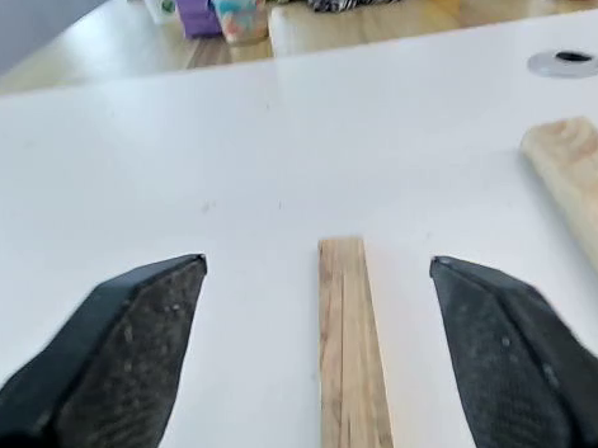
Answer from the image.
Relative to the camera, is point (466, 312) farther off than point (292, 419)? no
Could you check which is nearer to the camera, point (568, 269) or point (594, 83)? point (568, 269)
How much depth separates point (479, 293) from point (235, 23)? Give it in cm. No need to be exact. 45 centimetres
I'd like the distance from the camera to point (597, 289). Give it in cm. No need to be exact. 16 centimetres
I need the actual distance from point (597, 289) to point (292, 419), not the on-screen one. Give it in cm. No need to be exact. 14 centimetres
